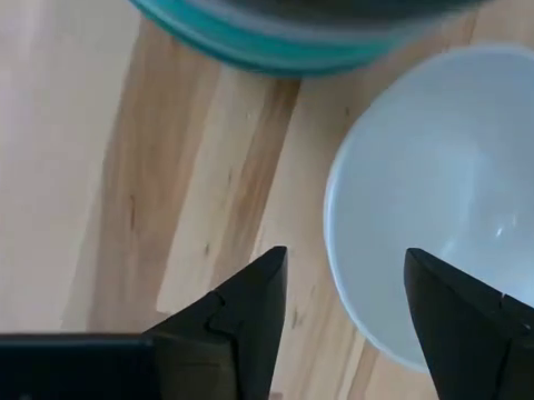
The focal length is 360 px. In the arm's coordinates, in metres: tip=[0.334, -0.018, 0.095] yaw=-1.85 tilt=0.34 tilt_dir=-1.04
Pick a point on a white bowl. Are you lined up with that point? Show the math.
White bowl: at (474, 176)
Where the gripper would land: (294, 216)
Gap right in the image ≈ 0.112 m
Gap up in the image ≈ 0.024 m
Image right, in the arm's axes = (cos(yaw), sin(yaw)) = (cos(-1.85), sin(-1.85)) = (-0.276, -0.961)
Image up, in the arm's axes = (-sin(yaw), cos(yaw)) = (0.961, -0.276)
Move = gap right × image right + gap up × image up = 0.112 × (-0.276, -0.961) + 0.024 × (0.961, -0.276) = (-0.008, -0.114) m
New position = tip + move = (0.334, -0.018) + (-0.008, -0.114) = (0.326, -0.132) m
Distance to move = √((-0.008)² + (-0.114)²) = 0.114 m
Lined up (within 0.02 m)? 0.114 ≥ 0.02, so no
